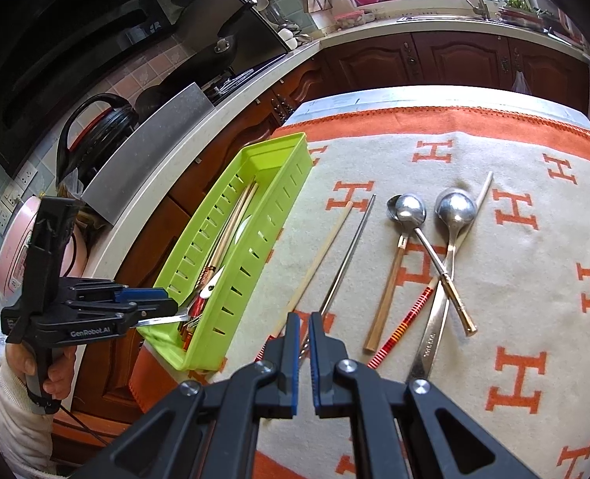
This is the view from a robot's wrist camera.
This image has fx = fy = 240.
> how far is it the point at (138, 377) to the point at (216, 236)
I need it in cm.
Measured point to point, the point at (138, 377) and the point at (216, 236) are 23.3 centimetres apart.
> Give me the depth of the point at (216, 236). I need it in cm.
The point at (216, 236) has a depth from the camera of 31.6 centimetres.
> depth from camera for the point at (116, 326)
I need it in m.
Relative to the camera, the point at (116, 326) sits at a depth of 0.128 metres.
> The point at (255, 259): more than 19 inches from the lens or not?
No.
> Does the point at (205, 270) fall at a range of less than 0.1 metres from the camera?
No.
